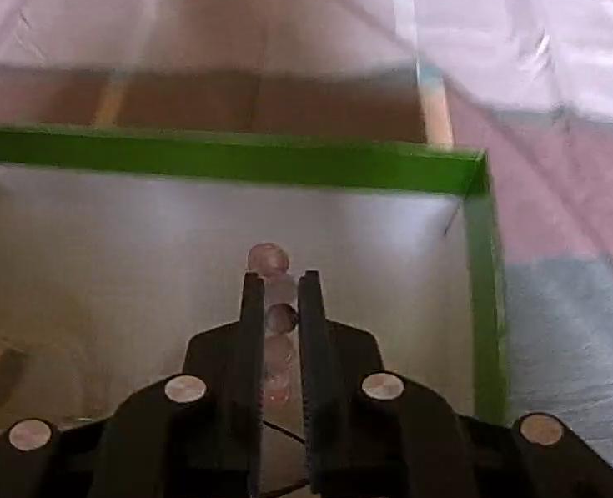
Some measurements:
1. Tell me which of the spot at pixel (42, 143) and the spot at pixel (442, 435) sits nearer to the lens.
The spot at pixel (442, 435), it seems.
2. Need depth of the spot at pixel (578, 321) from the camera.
It's about 23.8cm away.
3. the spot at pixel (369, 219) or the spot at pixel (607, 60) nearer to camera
the spot at pixel (369, 219)
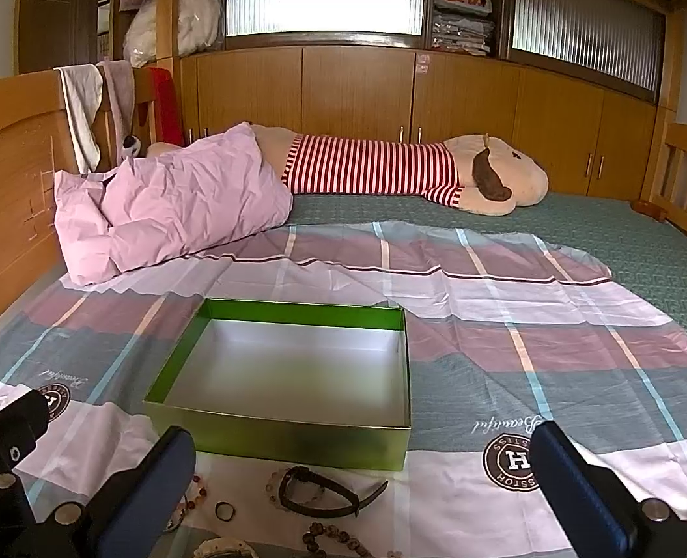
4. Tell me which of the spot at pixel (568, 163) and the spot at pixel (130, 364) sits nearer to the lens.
The spot at pixel (130, 364), it seems.
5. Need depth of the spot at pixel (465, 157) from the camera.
It's about 113.5cm away.
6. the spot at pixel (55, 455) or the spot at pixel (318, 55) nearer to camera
the spot at pixel (55, 455)
